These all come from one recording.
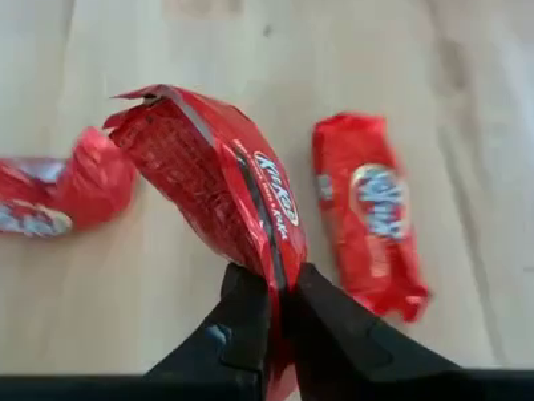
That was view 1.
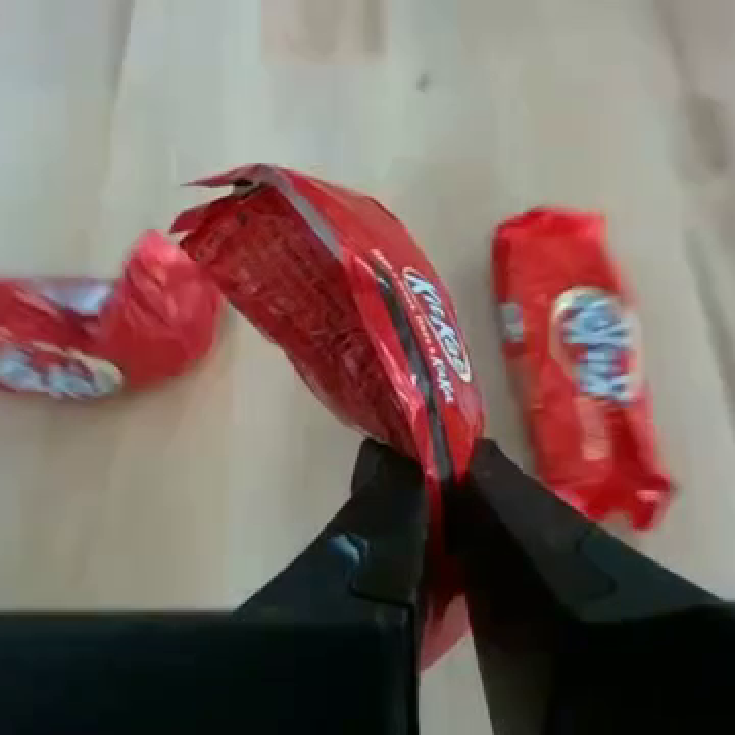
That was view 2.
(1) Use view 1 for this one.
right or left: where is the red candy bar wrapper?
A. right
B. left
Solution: A.
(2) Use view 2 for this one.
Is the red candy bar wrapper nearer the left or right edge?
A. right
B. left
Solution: A.
